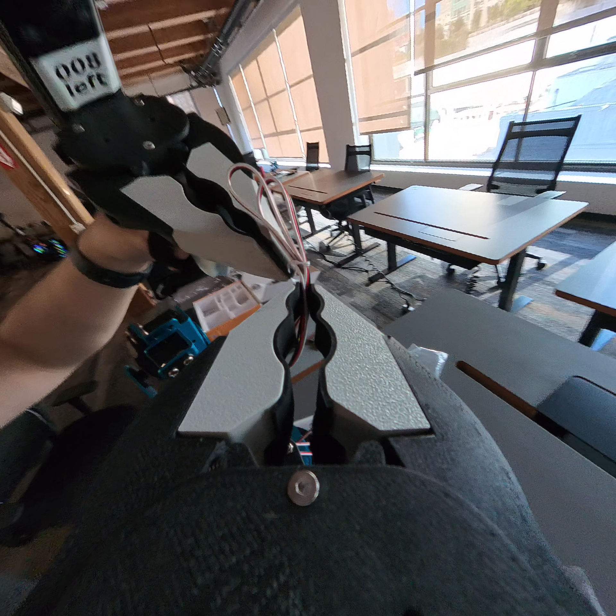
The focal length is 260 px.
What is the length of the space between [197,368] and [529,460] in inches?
17.27

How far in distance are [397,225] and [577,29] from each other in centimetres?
235.3

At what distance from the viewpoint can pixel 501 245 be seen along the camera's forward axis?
1304 mm

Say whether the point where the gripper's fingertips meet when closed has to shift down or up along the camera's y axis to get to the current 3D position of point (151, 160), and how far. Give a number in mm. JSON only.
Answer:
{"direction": "up", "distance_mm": 74}

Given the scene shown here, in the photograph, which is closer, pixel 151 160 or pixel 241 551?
pixel 241 551

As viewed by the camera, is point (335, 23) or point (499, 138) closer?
point (499, 138)

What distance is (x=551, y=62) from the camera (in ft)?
7.605

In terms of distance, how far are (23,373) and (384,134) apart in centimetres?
511.5

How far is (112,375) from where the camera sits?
2.384 meters

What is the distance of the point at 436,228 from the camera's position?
1.604 meters

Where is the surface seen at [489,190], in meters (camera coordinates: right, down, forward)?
(1.505, -0.974, 2.140)

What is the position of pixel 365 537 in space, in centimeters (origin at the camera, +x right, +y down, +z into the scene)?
(1.0, 3.9, 4.4)

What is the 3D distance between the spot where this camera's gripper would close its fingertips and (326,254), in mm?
3079

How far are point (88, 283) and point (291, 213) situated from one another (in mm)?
221

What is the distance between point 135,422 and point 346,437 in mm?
55

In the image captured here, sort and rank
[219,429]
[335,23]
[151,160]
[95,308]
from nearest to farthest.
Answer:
[219,429]
[151,160]
[95,308]
[335,23]

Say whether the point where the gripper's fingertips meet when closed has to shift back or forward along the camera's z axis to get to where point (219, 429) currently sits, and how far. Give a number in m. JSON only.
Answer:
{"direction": "back", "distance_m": 0.089}

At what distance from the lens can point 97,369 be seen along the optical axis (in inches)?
98.92

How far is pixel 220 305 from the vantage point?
53.89 inches

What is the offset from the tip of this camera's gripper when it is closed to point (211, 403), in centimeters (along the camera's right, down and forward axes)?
(-2.5, 3.9, -8.2)

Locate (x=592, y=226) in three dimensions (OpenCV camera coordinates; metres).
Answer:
(2.548, -0.728, 2.313)

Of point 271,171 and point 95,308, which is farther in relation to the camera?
point 271,171

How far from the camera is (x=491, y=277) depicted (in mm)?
2134

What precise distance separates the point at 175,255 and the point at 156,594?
6.53 inches

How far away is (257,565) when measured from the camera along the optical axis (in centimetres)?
4.1

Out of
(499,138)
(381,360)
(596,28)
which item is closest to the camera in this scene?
(381,360)

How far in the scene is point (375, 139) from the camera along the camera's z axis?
4.412 metres
